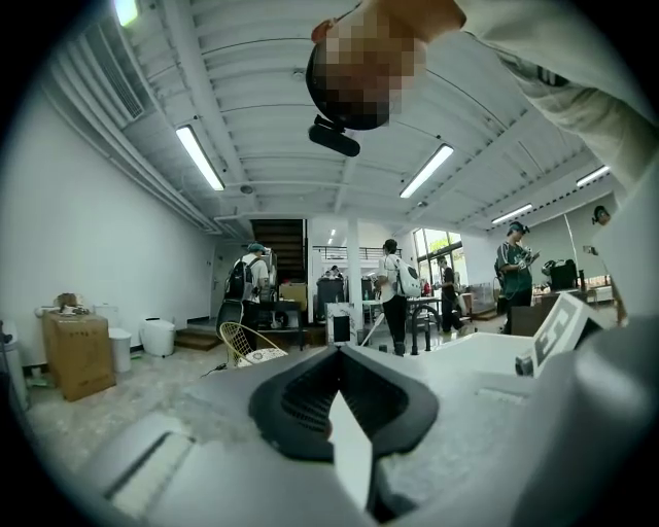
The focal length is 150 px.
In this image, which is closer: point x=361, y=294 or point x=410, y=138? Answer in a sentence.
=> Of point x=410, y=138 and point x=361, y=294, the one nearer the lens is point x=410, y=138.
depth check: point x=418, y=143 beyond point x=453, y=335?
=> No
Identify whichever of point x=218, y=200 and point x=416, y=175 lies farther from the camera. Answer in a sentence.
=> In this photo, of point x=218, y=200 and point x=416, y=175, the more distant one is point x=218, y=200.
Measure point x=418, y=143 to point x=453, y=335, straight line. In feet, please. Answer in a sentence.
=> Point x=453, y=335 lies at a distance from point x=418, y=143 of about 11.0 feet.
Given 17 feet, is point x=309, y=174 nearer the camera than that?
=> Yes
